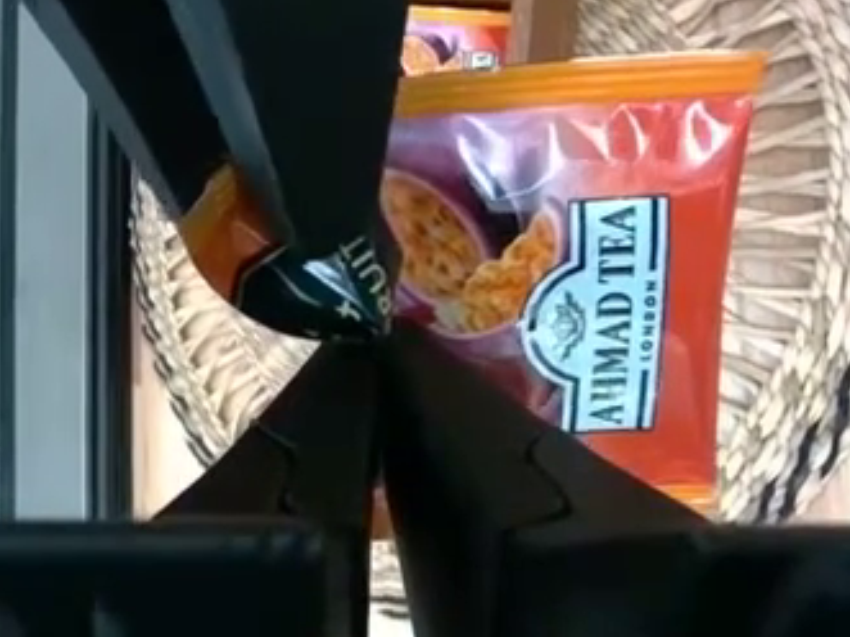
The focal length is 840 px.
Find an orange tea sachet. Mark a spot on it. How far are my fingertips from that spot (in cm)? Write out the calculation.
Where the fingertips would meet: at (382, 363), depth: about 11.0 cm
Orange tea sachet: at (561, 183), depth: about 9.9 cm
Forward = object depth - fingertip depth = 9.9 - 11.0 = -1.1 cm
Right of the fingertips: about 2.0 cm
Down from the fingertips: about -2.3 cm
Distance = sqrt(forward^2 + right^2 + down^2) = sqrt((-1.1)^2 + 2.0^2 + (-2.3)^2) = 3.2 cm
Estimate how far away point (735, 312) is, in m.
0.30
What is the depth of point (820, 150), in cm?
28.4
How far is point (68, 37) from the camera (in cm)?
10.3
